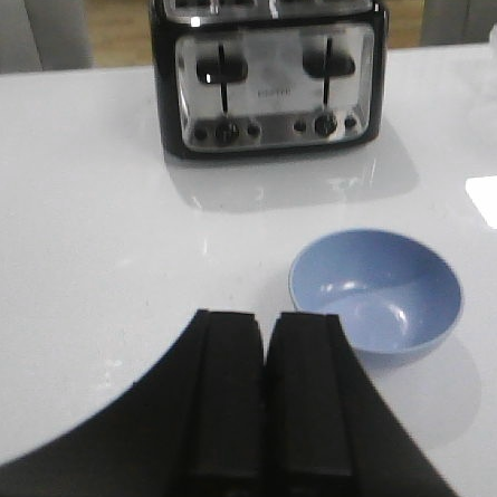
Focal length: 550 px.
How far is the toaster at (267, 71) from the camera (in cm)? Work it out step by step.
True size ≈ 24.7 cm
Opposite edges: (155, 71), (383, 71)
Size in the image = 383 - 155 = 228 px
Depth = focal length * true size / size in the image = 550 * 24.7 / 228 = 59.6 cm
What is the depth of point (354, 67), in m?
0.592
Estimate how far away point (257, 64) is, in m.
0.585
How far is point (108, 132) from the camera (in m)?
0.720
